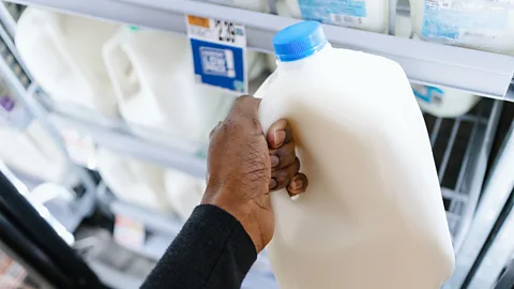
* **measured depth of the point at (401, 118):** 62.6cm
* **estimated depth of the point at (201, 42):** 75.5cm
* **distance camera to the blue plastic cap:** 61.5cm
